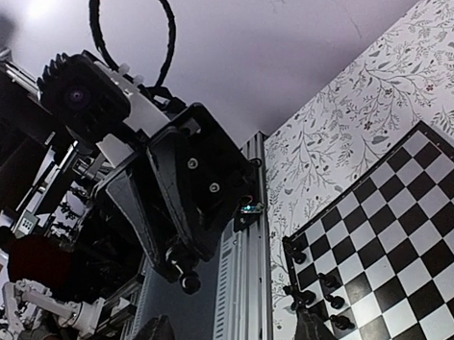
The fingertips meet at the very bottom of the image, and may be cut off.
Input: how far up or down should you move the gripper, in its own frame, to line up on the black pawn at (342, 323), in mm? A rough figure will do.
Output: You'd move 210 millimetres down.
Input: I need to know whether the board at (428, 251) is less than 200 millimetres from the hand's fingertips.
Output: no
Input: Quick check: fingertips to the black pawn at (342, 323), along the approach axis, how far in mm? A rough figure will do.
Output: About 151 millimetres along the axis.
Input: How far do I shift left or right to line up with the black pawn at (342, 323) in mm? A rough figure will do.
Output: 127 millimetres to the right.
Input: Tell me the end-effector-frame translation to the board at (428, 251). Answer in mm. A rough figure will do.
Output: Move the gripper 209 millimetres to the right, 120 millimetres down and 160 millimetres forward.
